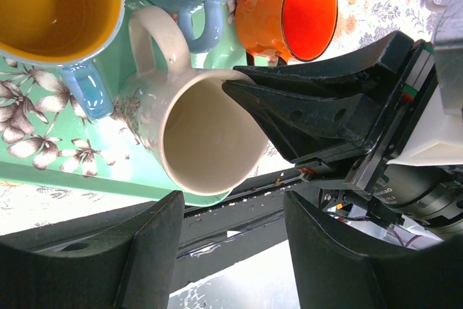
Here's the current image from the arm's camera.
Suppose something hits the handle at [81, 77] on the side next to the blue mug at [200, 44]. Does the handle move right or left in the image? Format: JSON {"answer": "left"}
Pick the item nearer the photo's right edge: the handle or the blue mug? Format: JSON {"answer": "the blue mug"}
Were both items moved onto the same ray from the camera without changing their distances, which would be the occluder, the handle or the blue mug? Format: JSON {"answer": "the handle"}
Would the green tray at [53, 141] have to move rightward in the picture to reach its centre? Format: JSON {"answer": "yes"}
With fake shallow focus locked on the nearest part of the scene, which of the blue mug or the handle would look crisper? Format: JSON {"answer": "the handle"}
